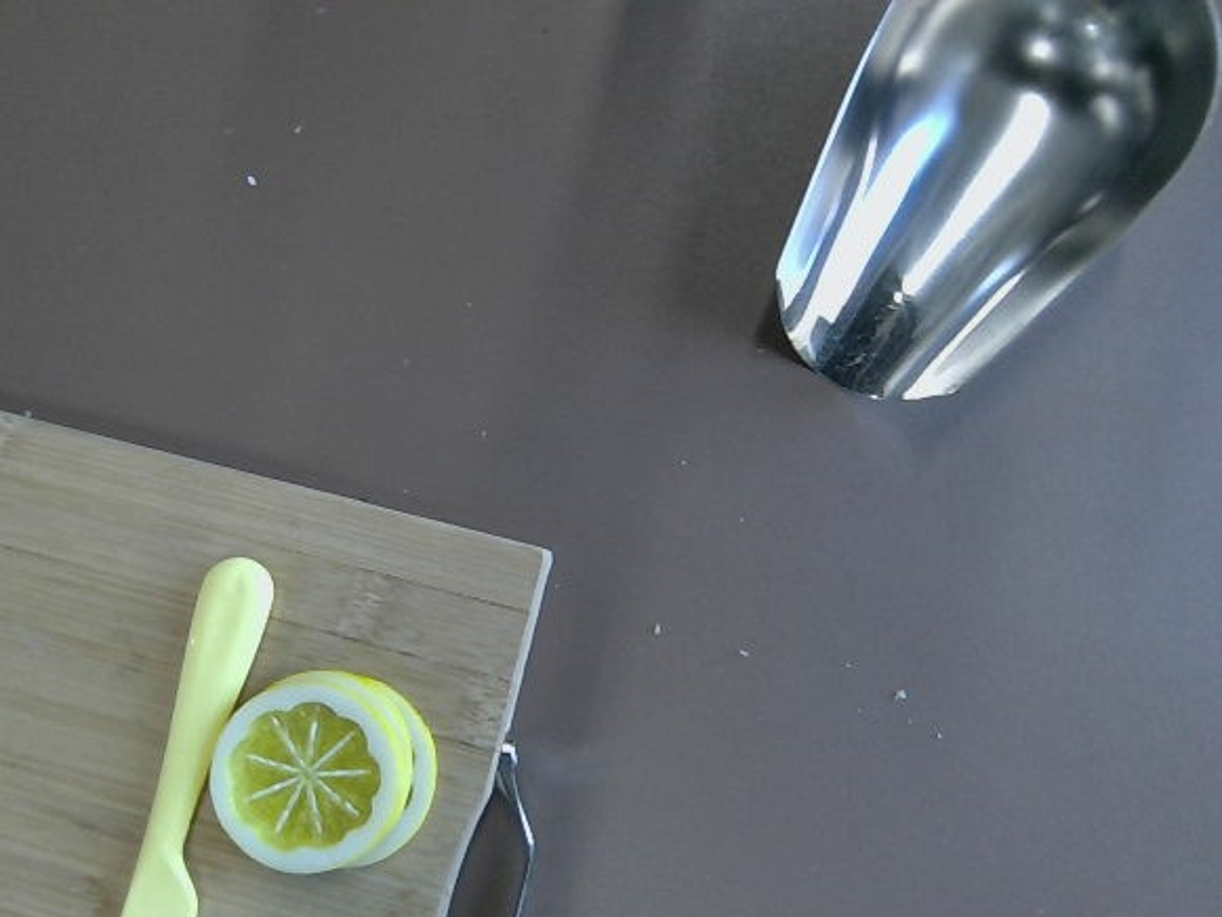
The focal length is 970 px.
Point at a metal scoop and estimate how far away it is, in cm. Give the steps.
Location: (1006, 131)
Edge pixels: (840, 114), (1120, 234)
Apparent size = √((1120 − 840)² + (234 − 114)²) = 305 px
Real size ≈ 9.2 cm
Distance = focal length × real size ÷ apparent size = 970 × 9.2 ÷ 305 = 29.3 cm
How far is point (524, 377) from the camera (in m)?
0.327
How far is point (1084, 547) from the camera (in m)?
0.314
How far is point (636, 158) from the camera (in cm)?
32.8
